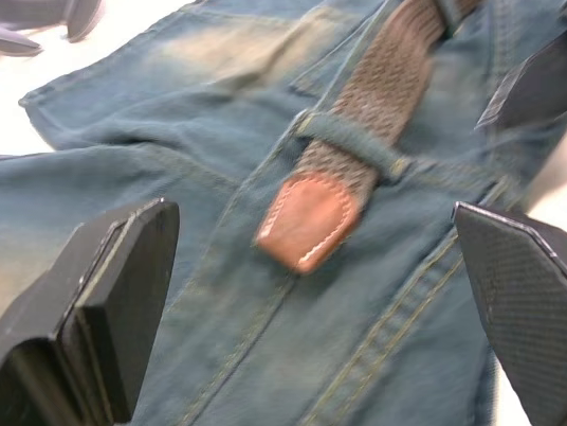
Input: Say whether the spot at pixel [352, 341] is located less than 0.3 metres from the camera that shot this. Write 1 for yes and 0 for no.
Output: 1
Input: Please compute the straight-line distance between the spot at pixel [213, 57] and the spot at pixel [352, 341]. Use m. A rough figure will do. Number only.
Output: 0.26
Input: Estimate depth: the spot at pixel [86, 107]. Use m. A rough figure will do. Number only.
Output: 0.34
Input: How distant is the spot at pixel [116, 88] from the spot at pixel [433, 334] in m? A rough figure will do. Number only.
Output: 0.32
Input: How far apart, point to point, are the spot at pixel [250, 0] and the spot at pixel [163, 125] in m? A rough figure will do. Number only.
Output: 0.20
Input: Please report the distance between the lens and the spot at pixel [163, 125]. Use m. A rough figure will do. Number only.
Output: 0.28
